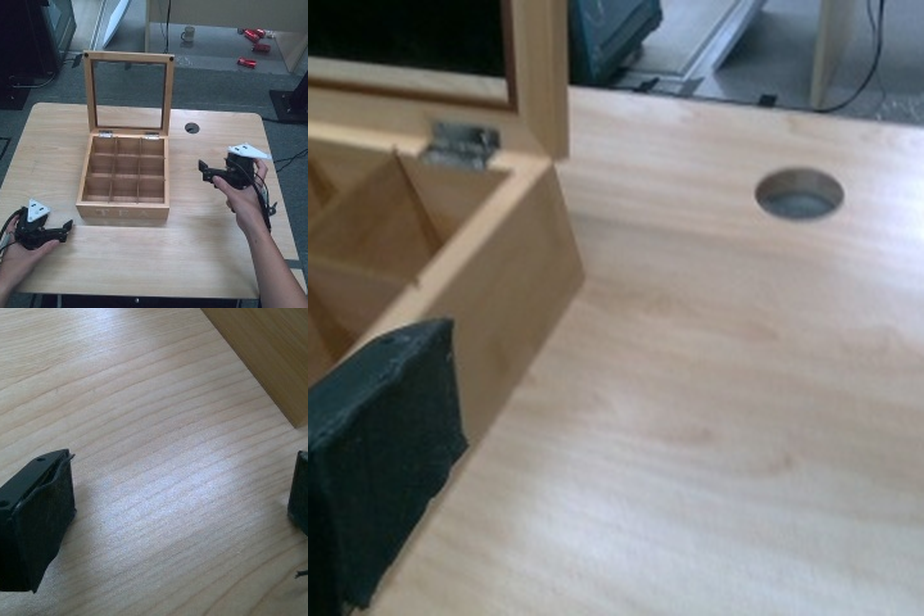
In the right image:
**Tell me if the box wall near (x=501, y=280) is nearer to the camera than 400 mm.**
Yes.

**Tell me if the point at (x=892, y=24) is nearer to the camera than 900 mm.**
No.

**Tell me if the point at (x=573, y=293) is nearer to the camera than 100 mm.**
No.

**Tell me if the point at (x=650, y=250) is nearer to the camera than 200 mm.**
No.

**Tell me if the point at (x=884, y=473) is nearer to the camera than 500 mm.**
Yes.

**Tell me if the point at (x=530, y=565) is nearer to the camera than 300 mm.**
Yes.

